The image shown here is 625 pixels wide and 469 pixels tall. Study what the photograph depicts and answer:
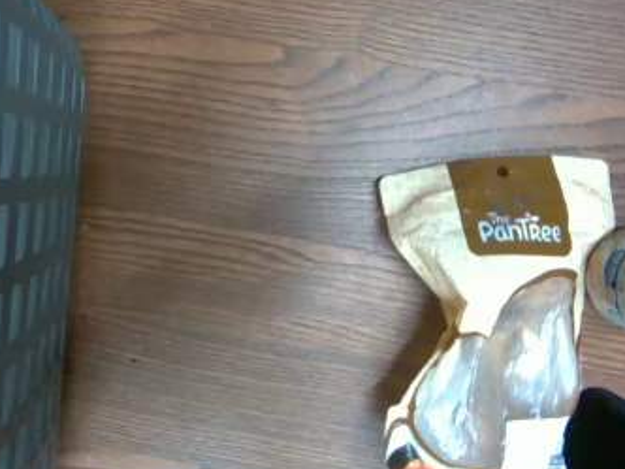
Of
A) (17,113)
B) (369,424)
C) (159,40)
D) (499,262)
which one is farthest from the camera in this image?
(369,424)

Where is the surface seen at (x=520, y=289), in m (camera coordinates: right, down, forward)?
(0.121, 0.031, 0.369)

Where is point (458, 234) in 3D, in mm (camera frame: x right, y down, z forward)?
(85, 0, 368)

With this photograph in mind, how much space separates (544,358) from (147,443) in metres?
0.262

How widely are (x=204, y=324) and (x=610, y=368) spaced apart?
27.4 centimetres

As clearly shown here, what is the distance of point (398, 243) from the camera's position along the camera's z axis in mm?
389

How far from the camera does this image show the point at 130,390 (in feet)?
1.350

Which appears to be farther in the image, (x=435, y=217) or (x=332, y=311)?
(x=332, y=311)

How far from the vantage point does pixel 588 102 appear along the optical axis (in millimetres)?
411

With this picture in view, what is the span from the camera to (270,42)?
0.396m

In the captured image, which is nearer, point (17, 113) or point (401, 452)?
point (17, 113)

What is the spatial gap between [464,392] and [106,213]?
0.252m

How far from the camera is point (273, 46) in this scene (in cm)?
39.7

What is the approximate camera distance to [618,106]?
41.2 cm

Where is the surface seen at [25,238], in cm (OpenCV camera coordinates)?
(-13.1, 0.2, 27.1)

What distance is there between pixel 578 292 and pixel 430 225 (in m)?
0.105

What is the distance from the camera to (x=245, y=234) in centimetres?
40.6

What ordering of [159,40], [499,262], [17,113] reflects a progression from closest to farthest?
1. [17,113]
2. [499,262]
3. [159,40]

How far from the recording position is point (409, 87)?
1.325ft

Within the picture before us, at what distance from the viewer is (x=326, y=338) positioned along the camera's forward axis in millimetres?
415

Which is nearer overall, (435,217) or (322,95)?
(435,217)

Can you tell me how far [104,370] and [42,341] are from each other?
0.307ft

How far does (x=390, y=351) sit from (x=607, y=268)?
143 millimetres
